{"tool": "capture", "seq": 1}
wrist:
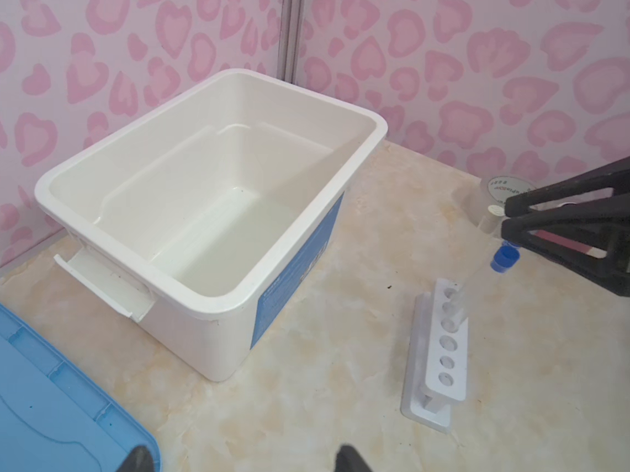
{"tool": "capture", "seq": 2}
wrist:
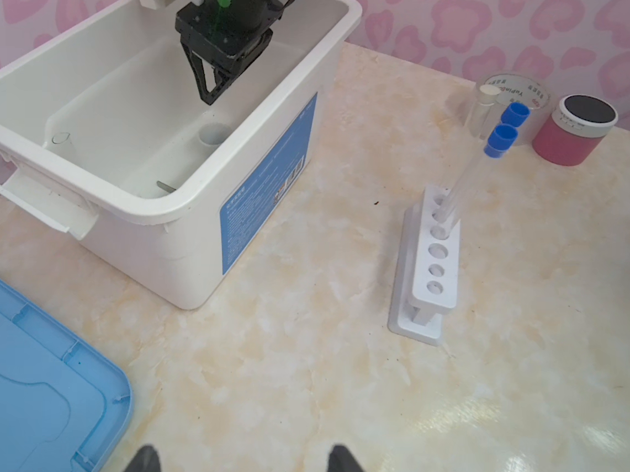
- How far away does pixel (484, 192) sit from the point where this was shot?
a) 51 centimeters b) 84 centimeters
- a)
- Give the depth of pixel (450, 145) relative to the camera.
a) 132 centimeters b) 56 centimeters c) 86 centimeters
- b)
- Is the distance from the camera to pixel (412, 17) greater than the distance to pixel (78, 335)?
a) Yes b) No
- a)
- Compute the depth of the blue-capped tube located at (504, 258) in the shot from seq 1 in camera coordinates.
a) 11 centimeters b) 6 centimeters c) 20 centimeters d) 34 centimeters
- d)
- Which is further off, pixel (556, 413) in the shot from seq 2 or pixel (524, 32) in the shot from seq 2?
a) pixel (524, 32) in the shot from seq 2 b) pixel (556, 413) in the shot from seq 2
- a)
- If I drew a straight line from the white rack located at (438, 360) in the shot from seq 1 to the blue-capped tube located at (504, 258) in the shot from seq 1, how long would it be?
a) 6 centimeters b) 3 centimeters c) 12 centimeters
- c)
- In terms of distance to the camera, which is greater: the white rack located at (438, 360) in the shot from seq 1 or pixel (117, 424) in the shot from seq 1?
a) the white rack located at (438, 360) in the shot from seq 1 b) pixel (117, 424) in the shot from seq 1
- a)
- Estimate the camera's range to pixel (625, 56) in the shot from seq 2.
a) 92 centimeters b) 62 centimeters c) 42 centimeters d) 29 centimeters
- b)
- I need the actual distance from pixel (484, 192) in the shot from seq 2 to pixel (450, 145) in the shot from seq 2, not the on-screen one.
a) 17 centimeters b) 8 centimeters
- b)
